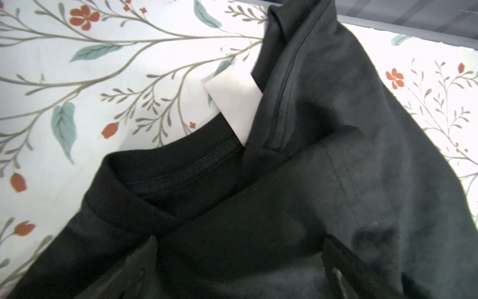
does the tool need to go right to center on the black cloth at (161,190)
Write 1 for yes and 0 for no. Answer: 0
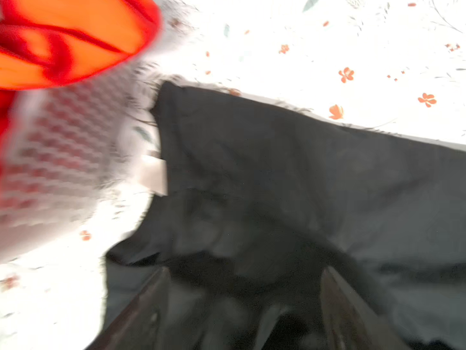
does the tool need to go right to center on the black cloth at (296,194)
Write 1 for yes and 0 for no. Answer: 1
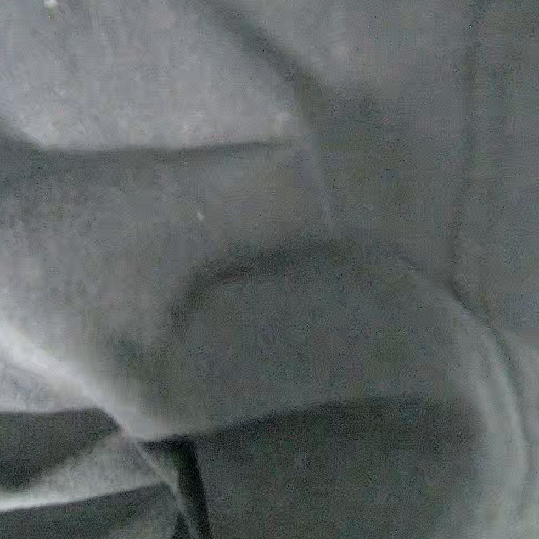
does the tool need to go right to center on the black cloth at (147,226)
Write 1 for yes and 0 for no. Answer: 0
